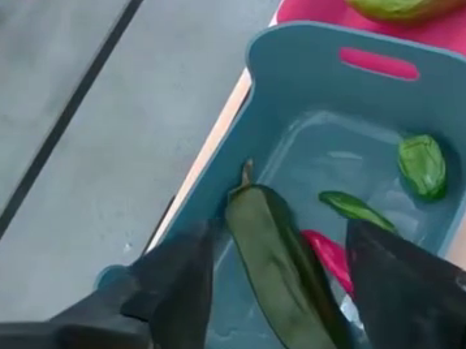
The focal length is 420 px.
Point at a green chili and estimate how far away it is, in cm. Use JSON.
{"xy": [357, 206], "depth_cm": 25.8}
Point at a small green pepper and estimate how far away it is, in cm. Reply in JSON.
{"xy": [422, 168], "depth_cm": 24.0}
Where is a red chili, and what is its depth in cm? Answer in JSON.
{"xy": [331, 258], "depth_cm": 24.9}
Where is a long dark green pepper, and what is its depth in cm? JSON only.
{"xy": [289, 279], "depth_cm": 23.1}
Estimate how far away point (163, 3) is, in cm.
172.9
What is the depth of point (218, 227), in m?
0.276
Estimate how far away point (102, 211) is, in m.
1.399
